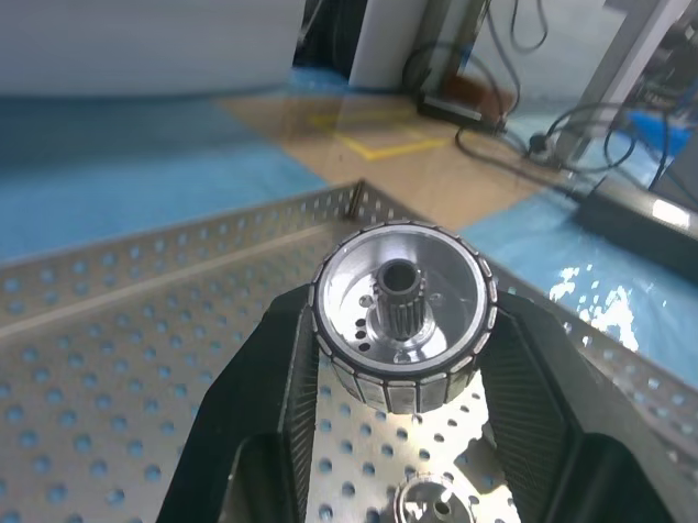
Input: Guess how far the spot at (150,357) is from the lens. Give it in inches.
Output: Roughly 9.0 inches.
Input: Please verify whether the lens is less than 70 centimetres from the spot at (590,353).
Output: Yes
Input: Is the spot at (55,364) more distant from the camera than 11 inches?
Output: No
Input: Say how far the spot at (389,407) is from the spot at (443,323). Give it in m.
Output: About 0.021 metres.
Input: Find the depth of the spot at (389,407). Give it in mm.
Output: It's roughly 90 millimetres from the lens.
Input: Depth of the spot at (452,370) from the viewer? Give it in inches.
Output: The depth is 3.2 inches.
